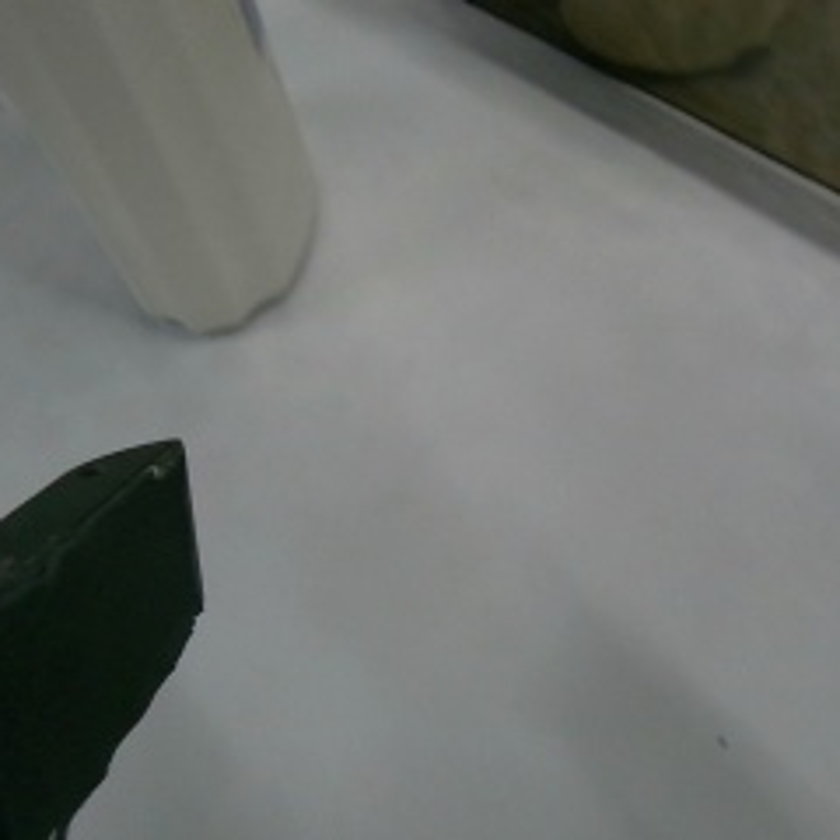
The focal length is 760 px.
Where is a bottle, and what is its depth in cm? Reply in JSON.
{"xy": [155, 159], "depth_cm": 16.7}
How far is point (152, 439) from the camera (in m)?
0.191
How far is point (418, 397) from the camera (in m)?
0.194
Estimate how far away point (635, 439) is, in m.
0.183
